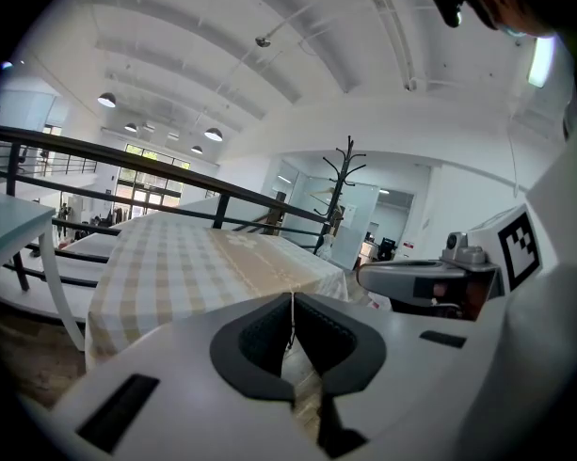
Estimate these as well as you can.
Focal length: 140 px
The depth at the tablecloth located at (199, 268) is 14.9 in.
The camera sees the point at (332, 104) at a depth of 90.1 in.
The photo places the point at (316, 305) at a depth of 3.4 in.
